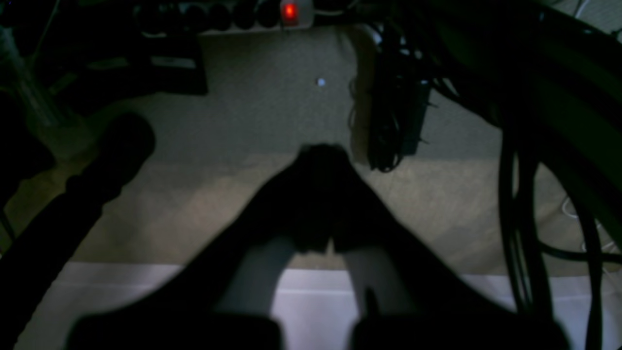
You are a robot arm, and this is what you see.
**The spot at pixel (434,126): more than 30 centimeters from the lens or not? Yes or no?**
Yes.

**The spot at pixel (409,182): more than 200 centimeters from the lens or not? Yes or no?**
No.

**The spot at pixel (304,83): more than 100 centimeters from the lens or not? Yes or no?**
No.

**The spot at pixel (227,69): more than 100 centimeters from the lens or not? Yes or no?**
No.

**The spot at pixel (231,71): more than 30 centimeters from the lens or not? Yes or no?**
Yes.

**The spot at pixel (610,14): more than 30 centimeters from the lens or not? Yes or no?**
Yes.

